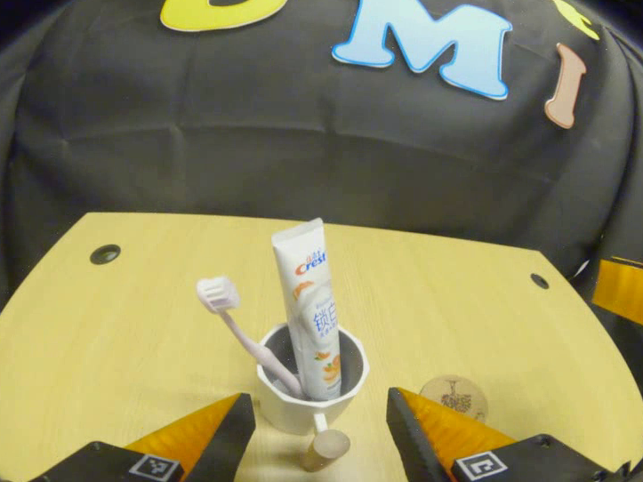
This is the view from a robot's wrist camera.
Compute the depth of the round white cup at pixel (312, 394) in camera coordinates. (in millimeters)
202 mm.
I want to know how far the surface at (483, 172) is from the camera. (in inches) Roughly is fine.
25 in.
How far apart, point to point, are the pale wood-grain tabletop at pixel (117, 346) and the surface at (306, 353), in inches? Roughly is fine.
10 in.
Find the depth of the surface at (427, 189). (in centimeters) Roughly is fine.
66 cm.
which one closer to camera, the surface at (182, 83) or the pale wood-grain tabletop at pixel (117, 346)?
The pale wood-grain tabletop at pixel (117, 346).
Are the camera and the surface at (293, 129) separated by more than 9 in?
Yes.
